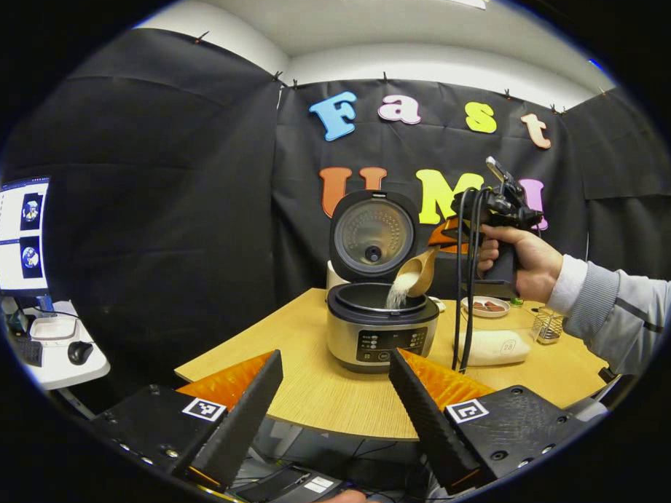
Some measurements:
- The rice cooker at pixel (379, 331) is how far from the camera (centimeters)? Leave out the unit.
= 35.6
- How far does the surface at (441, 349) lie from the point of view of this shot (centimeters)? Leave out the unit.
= 46.9
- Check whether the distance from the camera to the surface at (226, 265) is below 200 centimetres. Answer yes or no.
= yes
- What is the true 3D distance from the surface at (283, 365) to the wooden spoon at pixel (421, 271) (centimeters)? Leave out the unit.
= 34.2
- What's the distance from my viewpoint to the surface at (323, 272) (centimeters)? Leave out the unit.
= 108.7
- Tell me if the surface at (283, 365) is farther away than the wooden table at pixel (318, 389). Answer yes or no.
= yes
